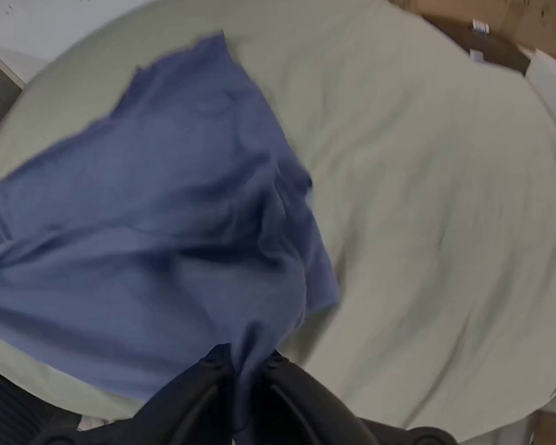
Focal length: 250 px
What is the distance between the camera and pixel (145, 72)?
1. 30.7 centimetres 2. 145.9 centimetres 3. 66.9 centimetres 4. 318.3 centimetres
1
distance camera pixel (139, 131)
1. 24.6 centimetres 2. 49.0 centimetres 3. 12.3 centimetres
1
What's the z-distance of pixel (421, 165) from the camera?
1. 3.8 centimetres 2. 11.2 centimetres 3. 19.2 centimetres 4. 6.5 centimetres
3
